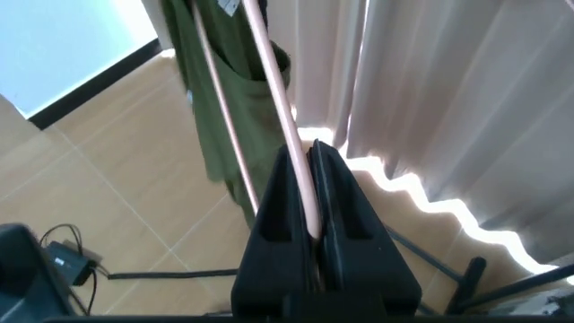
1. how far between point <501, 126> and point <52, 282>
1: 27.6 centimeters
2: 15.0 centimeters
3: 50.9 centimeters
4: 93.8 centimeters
4
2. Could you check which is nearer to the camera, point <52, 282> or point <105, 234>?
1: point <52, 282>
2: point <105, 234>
1
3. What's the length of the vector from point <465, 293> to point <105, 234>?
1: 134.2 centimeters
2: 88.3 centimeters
1
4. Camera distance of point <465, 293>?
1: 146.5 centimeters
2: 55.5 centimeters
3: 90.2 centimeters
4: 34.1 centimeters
3
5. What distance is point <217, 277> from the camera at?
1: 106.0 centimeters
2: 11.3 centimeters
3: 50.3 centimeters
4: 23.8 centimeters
1
